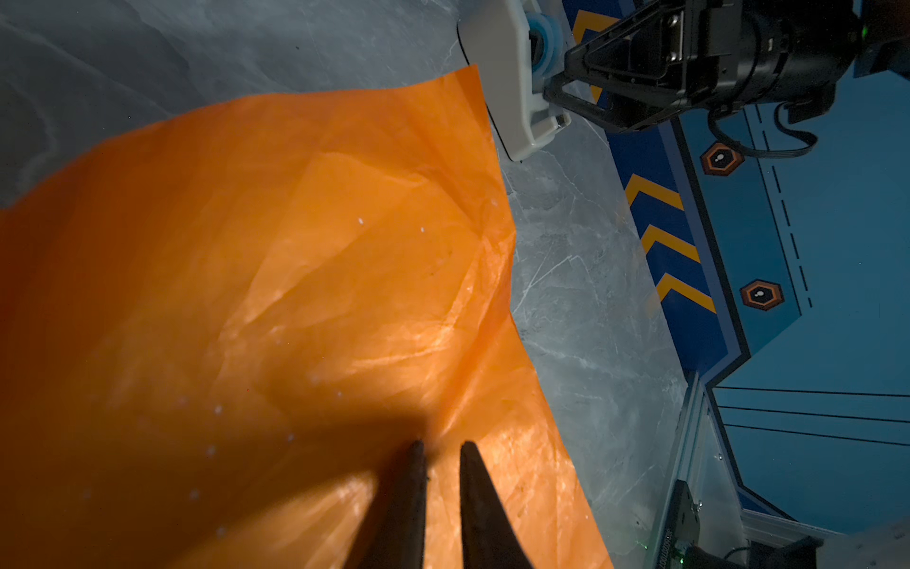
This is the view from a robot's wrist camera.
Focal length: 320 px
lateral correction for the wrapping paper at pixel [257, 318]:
3.6 centimetres left
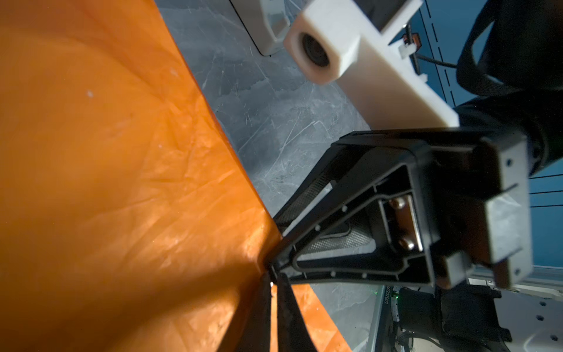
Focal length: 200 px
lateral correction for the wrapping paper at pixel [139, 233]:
4.3 centimetres left
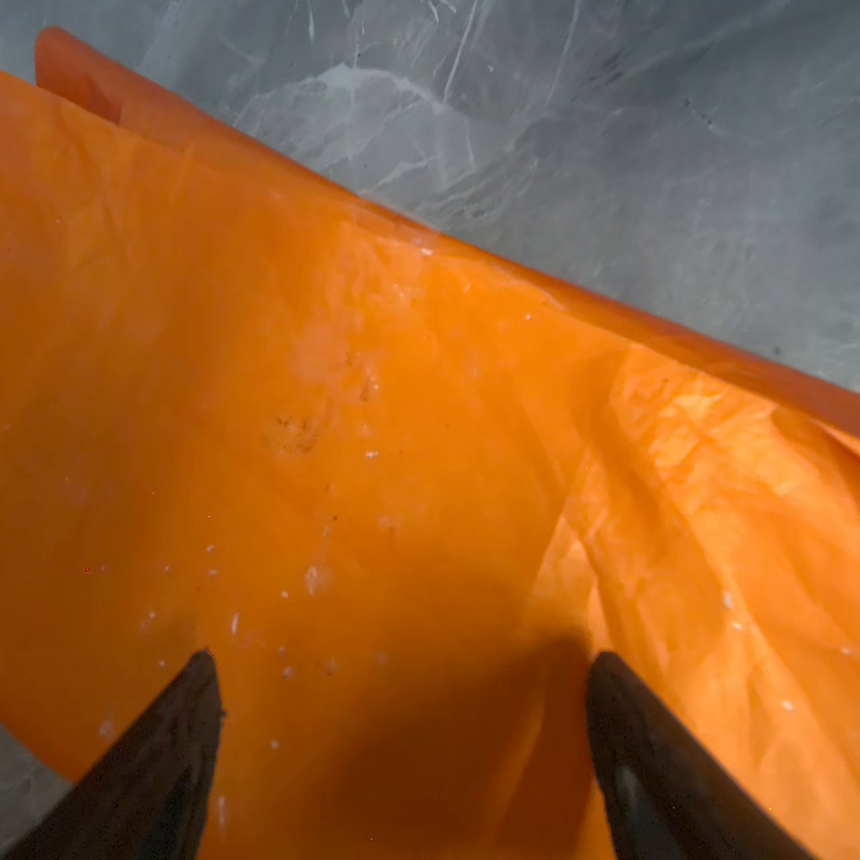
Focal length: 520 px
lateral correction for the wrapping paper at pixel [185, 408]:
5.5 centimetres left
